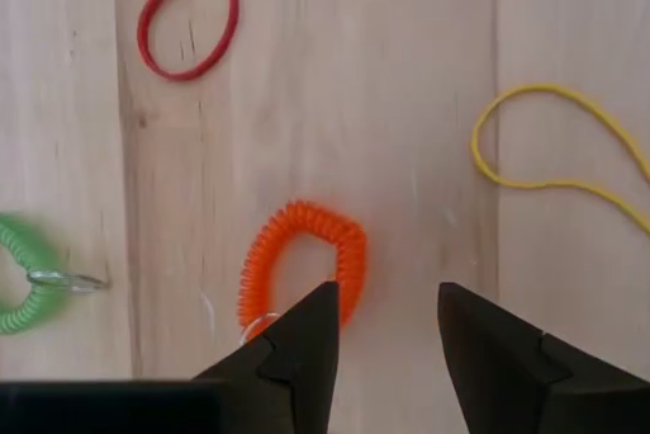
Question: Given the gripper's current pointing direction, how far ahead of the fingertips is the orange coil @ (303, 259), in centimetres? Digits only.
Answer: 3.5

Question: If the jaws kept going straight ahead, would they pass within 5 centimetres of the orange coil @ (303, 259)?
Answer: yes

